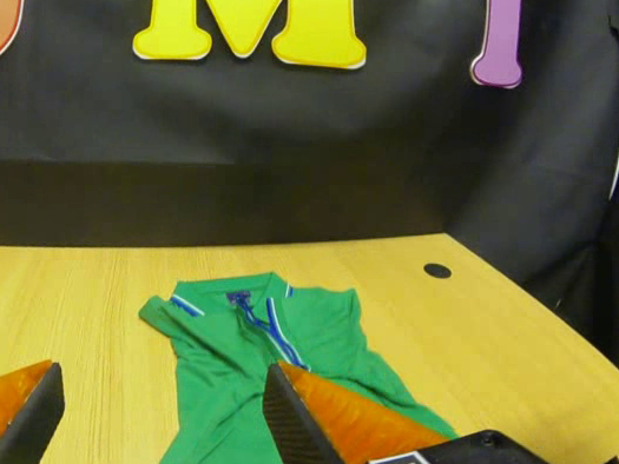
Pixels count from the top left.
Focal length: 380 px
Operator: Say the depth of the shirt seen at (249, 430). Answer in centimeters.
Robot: 28.4
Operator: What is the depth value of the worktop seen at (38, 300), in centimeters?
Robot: 38.2
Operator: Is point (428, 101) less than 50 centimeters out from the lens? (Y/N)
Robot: N
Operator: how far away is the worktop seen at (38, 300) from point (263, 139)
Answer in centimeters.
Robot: 41.0
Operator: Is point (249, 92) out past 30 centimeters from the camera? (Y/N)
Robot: Y
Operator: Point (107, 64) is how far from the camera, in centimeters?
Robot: 39.5
